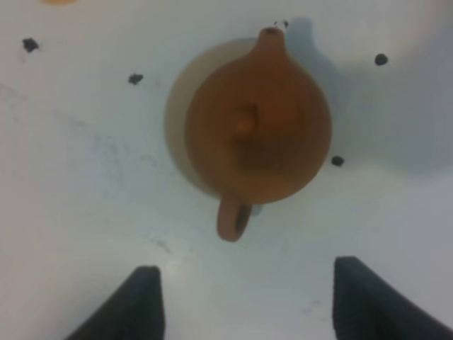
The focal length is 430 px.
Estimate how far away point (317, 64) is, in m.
0.292
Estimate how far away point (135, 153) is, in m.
0.310
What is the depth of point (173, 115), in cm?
30.4
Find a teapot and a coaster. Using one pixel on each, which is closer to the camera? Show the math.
Teapot: at (258, 130), depth: about 22.7 cm
Coaster: at (178, 120), depth: about 30.4 cm
Depths: 22.7 < 30.4
Closer to the camera: teapot
